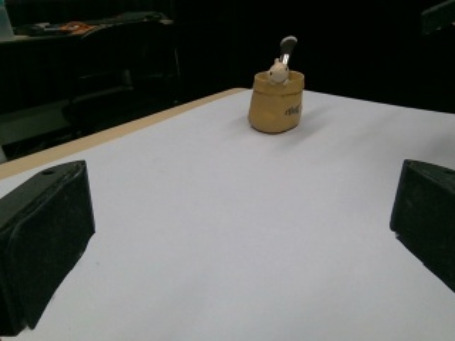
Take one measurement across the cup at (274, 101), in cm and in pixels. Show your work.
Physical span ≈ 7.4 cm
Opposite edges: (250, 100), (300, 103)
Span in pixels = √((300 - 250)² + (103 - 100)²) = 50 px
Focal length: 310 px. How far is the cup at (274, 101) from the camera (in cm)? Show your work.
Distance from the camera = focal length · physical span / span in pixels = 310 · 7.4 / 50 = 45.9 cm
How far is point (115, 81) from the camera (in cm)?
190.0
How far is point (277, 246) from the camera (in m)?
0.26
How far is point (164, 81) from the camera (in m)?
1.53
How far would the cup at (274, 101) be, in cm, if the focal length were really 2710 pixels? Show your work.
Distance from the camera = focal length · physical span / span in pixels = 2710 · 7.4 / 50 = 401.1 cm
